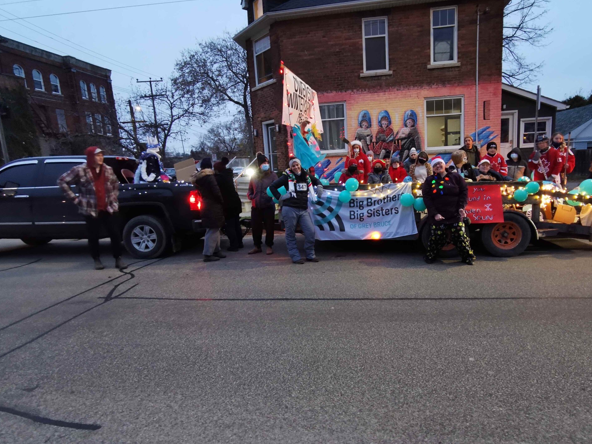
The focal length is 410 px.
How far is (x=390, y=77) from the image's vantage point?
15069 mm

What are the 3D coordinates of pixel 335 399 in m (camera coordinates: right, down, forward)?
(0.28, 1.24, 2.84)

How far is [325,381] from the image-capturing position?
3.10 meters

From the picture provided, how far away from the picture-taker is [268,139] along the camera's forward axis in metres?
18.0

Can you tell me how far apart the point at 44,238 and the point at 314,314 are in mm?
7429

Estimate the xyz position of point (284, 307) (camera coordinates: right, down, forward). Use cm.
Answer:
(-12, 98, 474)

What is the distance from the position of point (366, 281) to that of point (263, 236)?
469 centimetres

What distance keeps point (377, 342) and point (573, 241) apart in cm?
541

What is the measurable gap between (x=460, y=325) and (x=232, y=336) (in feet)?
7.24

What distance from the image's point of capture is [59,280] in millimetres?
6583

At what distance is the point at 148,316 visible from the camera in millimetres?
4746

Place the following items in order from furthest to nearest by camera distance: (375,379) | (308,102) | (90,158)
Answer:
(308,102)
(90,158)
(375,379)

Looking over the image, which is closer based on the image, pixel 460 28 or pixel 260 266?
pixel 260 266

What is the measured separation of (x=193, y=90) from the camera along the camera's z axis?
3452 centimetres

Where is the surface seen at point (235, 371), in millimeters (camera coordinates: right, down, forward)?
(-481, 1206, 3348)

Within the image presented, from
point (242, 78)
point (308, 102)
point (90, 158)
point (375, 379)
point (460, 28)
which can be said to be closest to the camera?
point (375, 379)

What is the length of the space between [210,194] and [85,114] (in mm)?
40423

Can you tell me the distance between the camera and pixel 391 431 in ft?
8.10

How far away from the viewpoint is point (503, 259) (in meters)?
6.12

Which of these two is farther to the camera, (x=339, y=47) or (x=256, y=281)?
(x=339, y=47)

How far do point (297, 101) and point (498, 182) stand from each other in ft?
14.7

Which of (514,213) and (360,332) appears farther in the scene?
(514,213)

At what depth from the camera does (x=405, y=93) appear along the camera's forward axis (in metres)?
15.0
